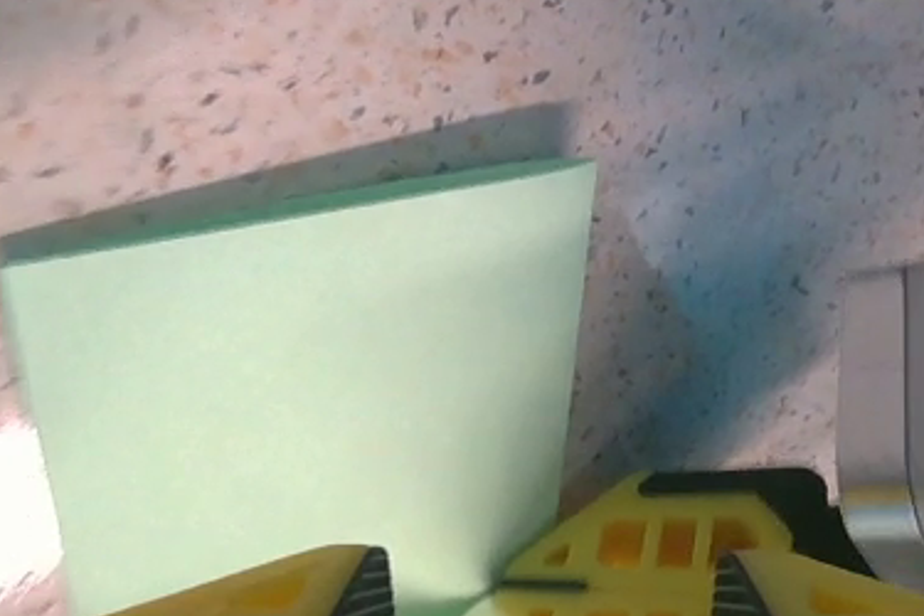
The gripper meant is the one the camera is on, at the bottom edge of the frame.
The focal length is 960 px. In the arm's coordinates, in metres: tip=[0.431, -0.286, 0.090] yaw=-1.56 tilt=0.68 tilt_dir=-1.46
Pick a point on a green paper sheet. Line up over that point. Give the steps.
Green paper sheet: at (338, 368)
Going straight down, the gripper lands at: (246, 308)
Error right in the picture ≈ 0.014 m
Error up in the picture ≈ -0.016 m
Picture right, in the arm's axes = (cos(yaw), sin(yaw)) = (cos(-1.56), sin(-1.56)) = (0.011, -1.000)
Picture up, in the arm's axes = (-sin(yaw), cos(yaw)) = (1.000, 0.011)
Move = error right × picture right + error up × picture up = 0.014 × (0.011, -1.000) + (-0.016) × (1.000, 0.011) = (-0.016, -0.014) m
Goal = tip + move = (0.431, -0.286) + (-0.016, -0.014) = (0.415, -0.300) m
Distance to move = √((-0.016)² + (-0.014)²) = 0.021 m
Lined up to begin with (within 0.02 m)? 0.021 ≥ 0.02, so no
